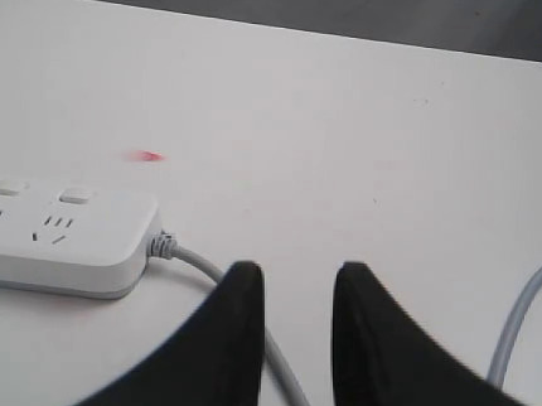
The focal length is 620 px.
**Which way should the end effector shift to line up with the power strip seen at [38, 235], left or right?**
left

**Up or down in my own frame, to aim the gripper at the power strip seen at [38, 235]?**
down

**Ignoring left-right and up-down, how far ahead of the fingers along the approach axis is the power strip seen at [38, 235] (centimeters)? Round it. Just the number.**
22

